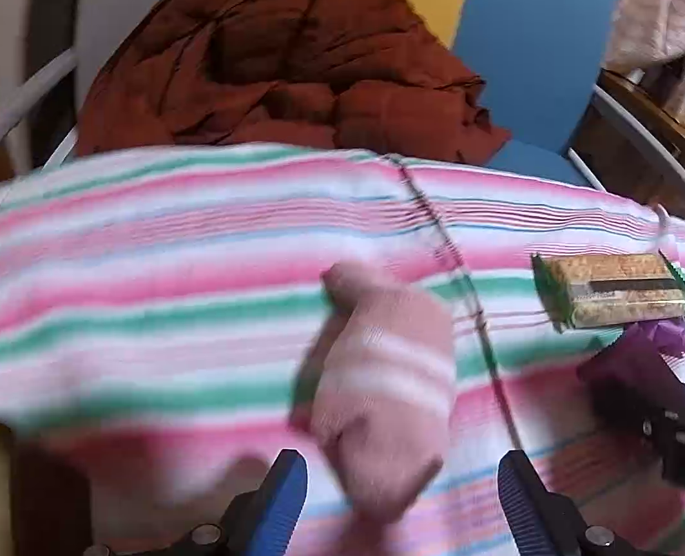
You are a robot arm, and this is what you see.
From this vantage point, how far off is the spot at pixel column 245, row 411? Round it.
=> From the viewpoint of this photo, the spot at pixel column 245, row 411 is 15 cm away.
depth of the spot at pixel column 296, row 116
Round it.
=> The distance between the lens and the spot at pixel column 296, row 116 is 54 cm.
Tell me the distance from the camera to the spot at pixel column 626, row 115. Round it.
=> Looking through the camera, the spot at pixel column 626, row 115 is about 66 cm away.
Can you tell how far the spot at pixel column 535, row 107 is from the camera? Round it.
=> The depth of the spot at pixel column 535, row 107 is 75 cm.
How far away from the viewer does the spot at pixel column 297, row 434 sit? Round it.
=> The distance from the camera to the spot at pixel column 297, row 434 is 15 cm.
How far from the spot at pixel column 245, row 411 is the spot at pixel column 296, row 116? Round it.
=> The distance of the spot at pixel column 296, row 116 from the spot at pixel column 245, row 411 is about 48 cm.
Let me know the depth of the spot at pixel column 480, row 249. Round it.
=> Relative to the camera, the spot at pixel column 480, row 249 sits at a depth of 23 cm.
